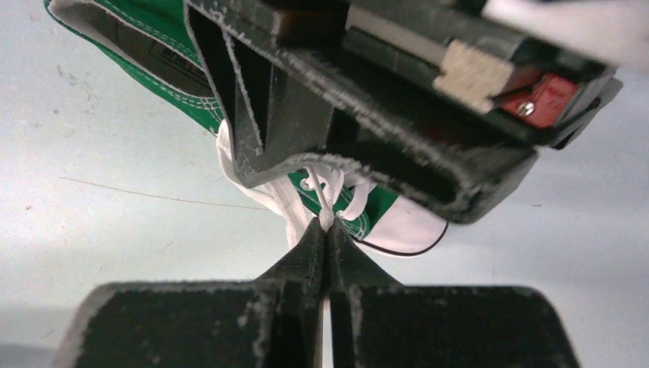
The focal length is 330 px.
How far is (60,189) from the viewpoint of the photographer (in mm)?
242

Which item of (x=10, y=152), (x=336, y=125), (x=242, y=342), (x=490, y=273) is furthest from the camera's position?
(x=490, y=273)

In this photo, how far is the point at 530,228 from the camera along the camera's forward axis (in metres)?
0.28

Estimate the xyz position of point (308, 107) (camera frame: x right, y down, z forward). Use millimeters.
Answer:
(-5, -21, 92)

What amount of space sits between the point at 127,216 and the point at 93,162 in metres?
0.05

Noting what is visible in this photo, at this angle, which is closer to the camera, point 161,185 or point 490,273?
point 161,185

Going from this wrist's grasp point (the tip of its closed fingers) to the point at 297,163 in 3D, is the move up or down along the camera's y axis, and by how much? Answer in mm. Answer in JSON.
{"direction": "up", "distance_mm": 24}

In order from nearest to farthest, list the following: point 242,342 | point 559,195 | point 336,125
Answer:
point 242,342, point 336,125, point 559,195

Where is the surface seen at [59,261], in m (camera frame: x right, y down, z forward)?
(-0.216, 0.062, 0.262)

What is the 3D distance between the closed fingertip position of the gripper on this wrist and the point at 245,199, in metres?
0.12

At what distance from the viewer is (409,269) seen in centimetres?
28.9

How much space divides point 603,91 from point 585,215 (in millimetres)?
275

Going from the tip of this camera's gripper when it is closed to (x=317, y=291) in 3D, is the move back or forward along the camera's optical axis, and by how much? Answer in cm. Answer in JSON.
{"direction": "back", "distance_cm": 7.2}

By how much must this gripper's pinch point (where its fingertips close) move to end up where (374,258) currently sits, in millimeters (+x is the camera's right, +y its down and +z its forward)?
(41, 46, 133)

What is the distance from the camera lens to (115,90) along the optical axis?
22.2cm

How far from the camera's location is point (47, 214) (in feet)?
0.81

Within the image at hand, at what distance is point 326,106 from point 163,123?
18.9cm

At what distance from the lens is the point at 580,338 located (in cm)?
33.3

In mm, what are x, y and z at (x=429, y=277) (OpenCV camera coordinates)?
(91, 82, 293)

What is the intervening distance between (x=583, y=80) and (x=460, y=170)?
2.3cm

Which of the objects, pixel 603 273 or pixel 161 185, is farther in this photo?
pixel 603 273

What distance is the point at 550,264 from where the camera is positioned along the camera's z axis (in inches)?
11.73

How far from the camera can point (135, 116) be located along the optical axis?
0.23 metres

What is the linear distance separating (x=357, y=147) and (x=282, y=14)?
0.103 feet

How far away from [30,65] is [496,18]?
0.28 m

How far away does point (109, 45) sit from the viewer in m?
0.16
